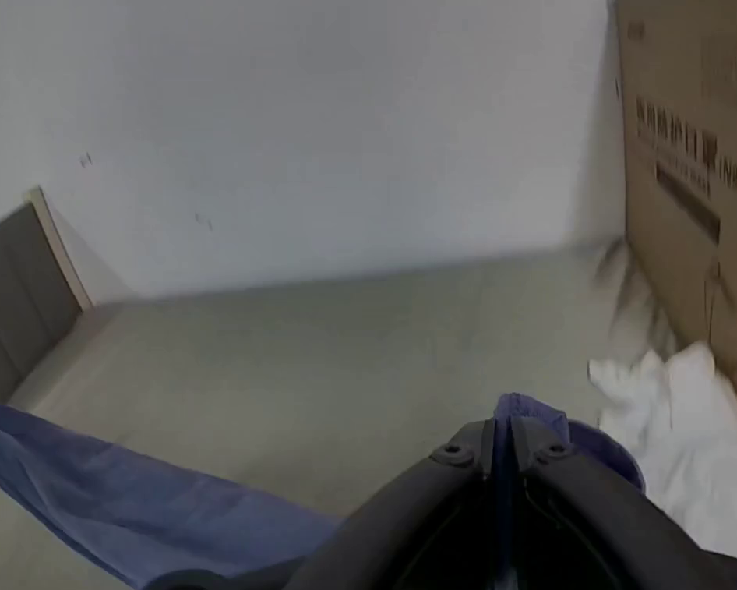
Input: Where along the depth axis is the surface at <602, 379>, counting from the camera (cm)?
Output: 49.9cm or so.
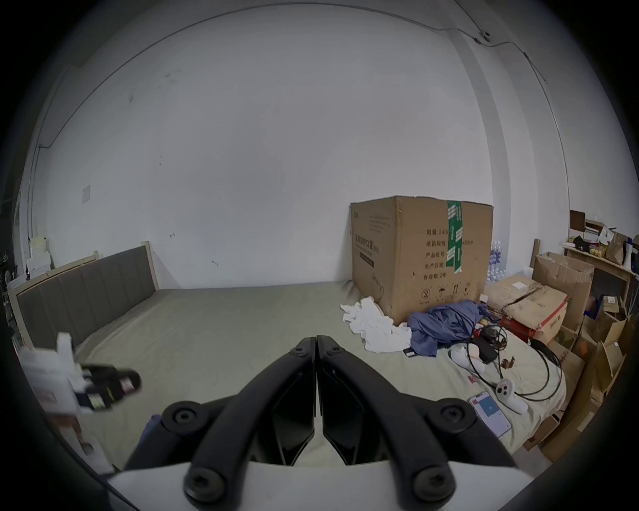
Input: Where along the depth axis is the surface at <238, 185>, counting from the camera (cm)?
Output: 107.5cm or so.
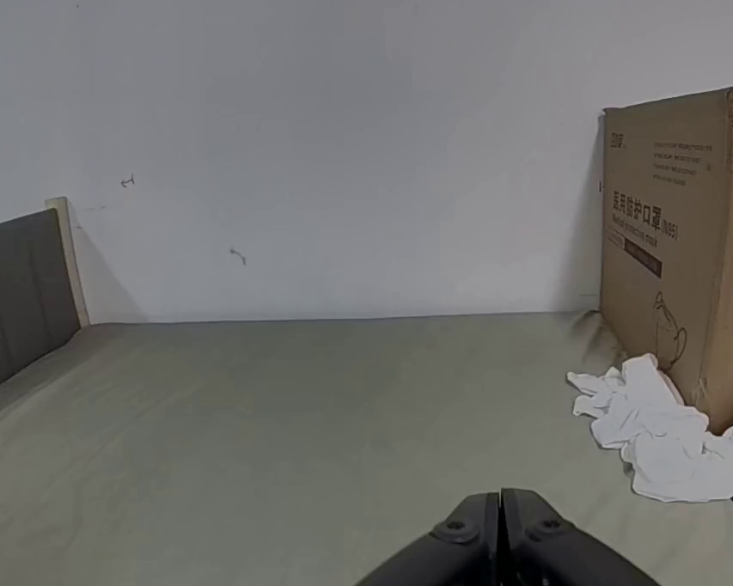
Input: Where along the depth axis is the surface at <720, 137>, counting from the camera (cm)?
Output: 46.4cm or so.
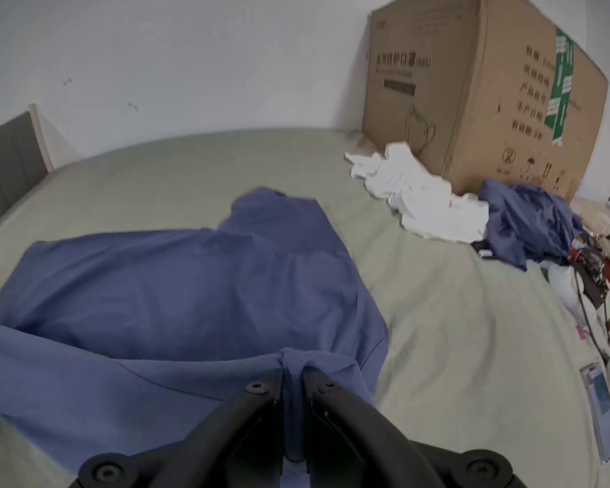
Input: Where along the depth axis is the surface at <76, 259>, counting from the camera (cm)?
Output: 27.3cm or so.
